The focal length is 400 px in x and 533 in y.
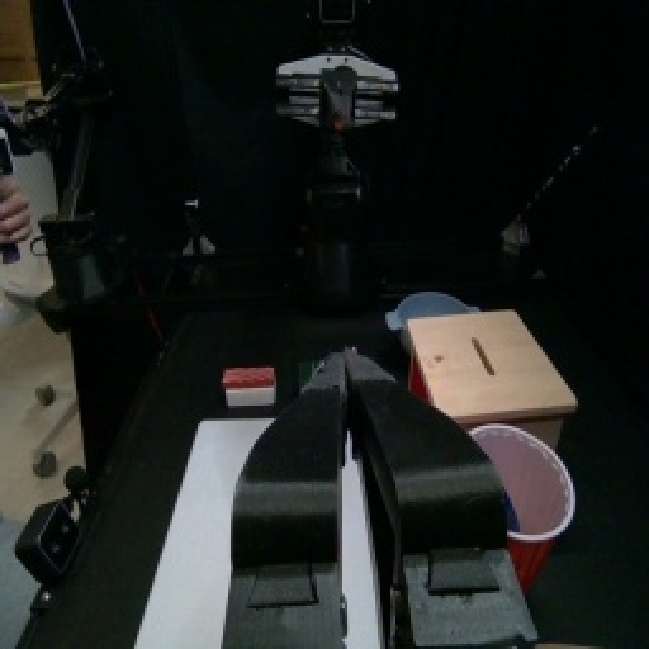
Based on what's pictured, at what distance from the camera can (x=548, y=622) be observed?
0.363 metres

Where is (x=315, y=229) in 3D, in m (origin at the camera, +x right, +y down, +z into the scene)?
(-0.017, -0.141, 0.720)

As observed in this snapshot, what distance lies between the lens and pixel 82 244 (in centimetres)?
67.9

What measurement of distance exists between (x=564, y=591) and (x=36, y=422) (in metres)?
2.026

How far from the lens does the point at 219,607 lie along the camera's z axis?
39.2 cm

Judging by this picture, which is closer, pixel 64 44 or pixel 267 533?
pixel 267 533

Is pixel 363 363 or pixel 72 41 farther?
pixel 72 41

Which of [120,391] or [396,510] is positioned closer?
[396,510]

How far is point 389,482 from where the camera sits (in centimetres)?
8.2

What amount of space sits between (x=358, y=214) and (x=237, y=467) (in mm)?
388

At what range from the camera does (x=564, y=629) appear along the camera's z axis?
0.357 metres

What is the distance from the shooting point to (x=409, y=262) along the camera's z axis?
89.4 cm

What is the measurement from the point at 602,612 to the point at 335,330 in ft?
1.599

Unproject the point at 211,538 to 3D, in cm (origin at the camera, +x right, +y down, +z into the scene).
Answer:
(-12.8, 17.4, 44.8)

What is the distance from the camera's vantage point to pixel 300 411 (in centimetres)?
9.9

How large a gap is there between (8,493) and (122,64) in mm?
1342

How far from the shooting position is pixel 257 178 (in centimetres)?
84.7

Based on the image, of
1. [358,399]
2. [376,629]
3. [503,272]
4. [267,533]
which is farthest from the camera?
[503,272]

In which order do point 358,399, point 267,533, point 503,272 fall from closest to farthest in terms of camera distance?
point 267,533 → point 358,399 → point 503,272

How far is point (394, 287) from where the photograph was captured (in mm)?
812

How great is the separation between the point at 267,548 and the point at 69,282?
75.9cm

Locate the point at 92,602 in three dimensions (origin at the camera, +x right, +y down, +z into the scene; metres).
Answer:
(-0.237, 0.205, 0.403)

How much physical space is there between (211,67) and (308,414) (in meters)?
0.810
